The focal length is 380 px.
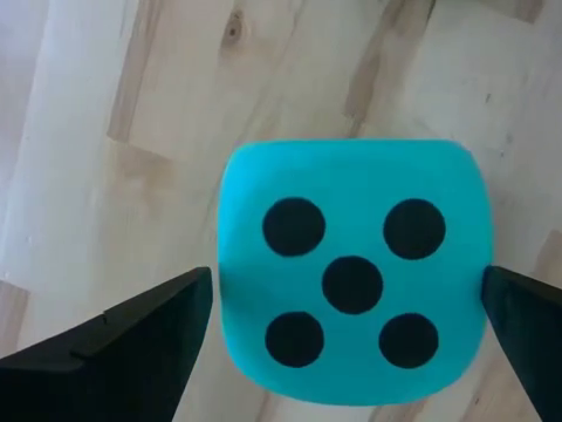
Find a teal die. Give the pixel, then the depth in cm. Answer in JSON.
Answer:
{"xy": [353, 287], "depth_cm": 10.2}

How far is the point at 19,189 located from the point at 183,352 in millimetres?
174

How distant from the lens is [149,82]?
19.1 centimetres

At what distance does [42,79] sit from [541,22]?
238 millimetres

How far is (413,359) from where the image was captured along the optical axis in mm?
103

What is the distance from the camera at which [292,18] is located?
175 mm

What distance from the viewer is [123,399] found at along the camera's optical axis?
0.225 feet

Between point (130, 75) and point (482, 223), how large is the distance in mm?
173

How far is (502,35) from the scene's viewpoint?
0.521 feet

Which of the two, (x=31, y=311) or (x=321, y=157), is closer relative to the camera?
(x=321, y=157)

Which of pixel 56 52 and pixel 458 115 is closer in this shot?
pixel 458 115

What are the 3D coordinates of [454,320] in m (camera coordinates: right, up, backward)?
(0.048, -0.030, -0.101)

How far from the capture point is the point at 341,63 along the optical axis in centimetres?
17.3

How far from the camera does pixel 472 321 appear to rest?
0.330ft

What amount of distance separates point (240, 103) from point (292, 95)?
0.025m

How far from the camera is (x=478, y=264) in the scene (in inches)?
3.90

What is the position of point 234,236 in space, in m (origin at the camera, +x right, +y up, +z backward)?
(-0.012, -0.007, -0.106)

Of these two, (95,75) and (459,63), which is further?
(95,75)
